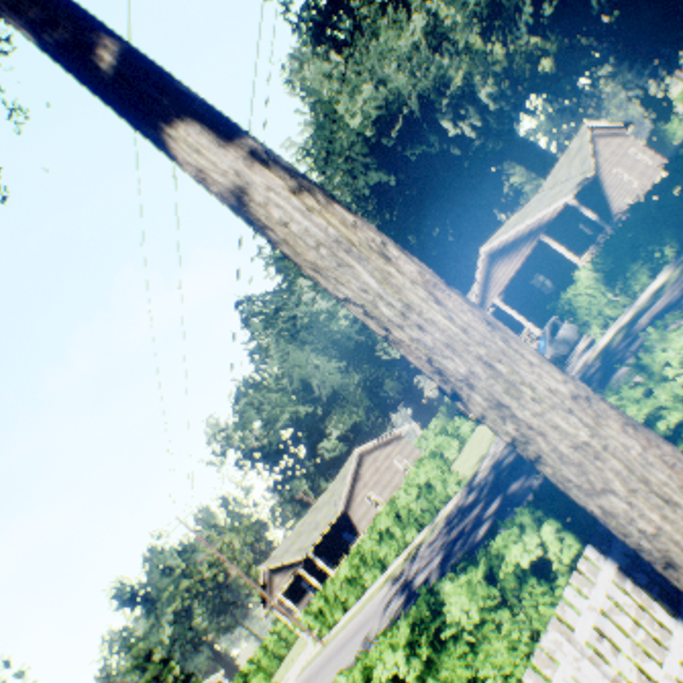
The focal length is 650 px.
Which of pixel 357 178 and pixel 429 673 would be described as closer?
pixel 429 673

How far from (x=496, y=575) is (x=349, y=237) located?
17.0 feet

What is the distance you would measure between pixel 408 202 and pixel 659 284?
37196 mm

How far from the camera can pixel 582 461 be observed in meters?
3.97

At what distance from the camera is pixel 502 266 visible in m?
35.9

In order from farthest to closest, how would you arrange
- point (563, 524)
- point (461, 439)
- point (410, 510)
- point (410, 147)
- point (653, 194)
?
point (410, 147) > point (461, 439) > point (410, 510) > point (653, 194) > point (563, 524)

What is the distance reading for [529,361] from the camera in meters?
4.16

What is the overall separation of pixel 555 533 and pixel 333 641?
3349 centimetres

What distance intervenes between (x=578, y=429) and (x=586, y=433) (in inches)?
2.2

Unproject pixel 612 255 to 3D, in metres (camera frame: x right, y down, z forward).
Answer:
(9.67, -3.07, 22.24)

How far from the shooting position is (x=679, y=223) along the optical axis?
67.6 feet

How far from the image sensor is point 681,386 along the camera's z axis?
5591 millimetres

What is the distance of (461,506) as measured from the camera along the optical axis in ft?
89.9

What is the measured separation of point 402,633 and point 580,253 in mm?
33265

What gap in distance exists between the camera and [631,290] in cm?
2233

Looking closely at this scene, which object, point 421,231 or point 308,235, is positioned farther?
point 421,231

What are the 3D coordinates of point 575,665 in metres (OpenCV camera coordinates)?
(1.90, 2.59, 5.21)

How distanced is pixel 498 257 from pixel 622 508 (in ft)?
109

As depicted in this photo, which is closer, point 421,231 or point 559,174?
point 559,174

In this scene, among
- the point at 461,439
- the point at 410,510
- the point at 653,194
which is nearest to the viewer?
the point at 653,194

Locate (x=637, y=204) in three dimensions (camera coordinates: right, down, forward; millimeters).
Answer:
(10020, -4634, 21013)

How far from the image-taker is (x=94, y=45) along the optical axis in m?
5.08

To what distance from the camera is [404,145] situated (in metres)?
52.6
